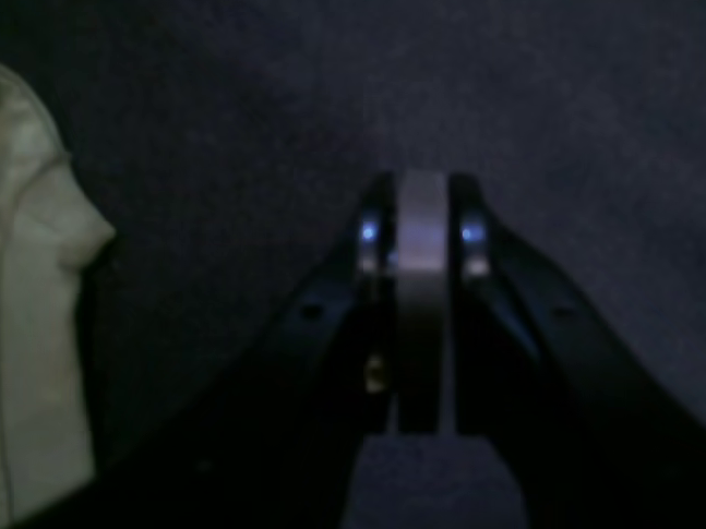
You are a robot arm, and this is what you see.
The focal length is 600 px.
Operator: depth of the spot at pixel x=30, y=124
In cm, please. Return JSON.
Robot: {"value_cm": 15.6}
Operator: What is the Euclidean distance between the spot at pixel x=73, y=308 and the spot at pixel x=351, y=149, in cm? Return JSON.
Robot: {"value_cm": 8.0}
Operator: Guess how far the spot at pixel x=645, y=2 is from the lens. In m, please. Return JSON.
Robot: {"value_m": 0.158}
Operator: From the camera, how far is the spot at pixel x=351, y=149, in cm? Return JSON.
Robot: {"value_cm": 16.0}
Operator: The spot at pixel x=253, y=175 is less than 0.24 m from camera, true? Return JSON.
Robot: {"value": true}
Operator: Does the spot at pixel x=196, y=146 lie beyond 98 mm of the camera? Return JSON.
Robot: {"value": true}
